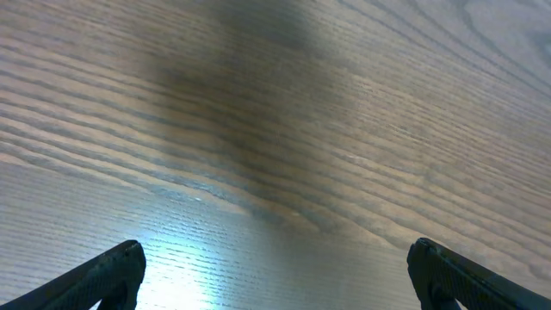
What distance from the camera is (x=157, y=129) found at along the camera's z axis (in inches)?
8.26

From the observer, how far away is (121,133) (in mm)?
204

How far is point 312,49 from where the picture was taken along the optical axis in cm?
24.2

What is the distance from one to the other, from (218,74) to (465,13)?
0.852 ft

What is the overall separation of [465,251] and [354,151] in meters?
0.155

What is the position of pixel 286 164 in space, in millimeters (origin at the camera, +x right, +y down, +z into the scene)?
(7, 8, 233)

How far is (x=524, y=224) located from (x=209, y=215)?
1.062 feet

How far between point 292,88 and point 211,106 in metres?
0.069

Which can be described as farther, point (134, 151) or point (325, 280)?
point (325, 280)

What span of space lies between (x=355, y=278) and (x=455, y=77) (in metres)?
0.219

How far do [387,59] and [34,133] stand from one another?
288 millimetres

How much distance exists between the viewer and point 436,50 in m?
0.273

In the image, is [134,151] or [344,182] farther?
[344,182]

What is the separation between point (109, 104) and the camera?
0.665 ft

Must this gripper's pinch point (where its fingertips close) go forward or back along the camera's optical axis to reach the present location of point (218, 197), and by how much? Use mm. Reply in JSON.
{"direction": "forward", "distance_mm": 124}

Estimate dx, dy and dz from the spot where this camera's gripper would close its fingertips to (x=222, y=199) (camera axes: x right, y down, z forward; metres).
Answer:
(-0.043, 0.001, 0.124)

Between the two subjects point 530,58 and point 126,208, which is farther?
point 530,58

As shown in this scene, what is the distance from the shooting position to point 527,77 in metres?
0.300

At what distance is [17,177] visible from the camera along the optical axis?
0.616 feet

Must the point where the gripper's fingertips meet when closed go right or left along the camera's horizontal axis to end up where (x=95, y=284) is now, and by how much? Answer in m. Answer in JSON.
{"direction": "left", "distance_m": 0.045}

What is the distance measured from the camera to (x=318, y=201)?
238 millimetres

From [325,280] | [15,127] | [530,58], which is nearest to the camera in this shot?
[15,127]

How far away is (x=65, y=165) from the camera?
0.195 meters

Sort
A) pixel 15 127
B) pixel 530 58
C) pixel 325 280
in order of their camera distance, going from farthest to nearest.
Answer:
1. pixel 530 58
2. pixel 325 280
3. pixel 15 127

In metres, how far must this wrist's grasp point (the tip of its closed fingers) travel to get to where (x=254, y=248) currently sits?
0.136

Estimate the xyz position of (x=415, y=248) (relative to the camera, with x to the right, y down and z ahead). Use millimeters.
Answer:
(45, 31, 92)

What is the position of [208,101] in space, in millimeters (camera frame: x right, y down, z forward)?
(-54, -42, 219)
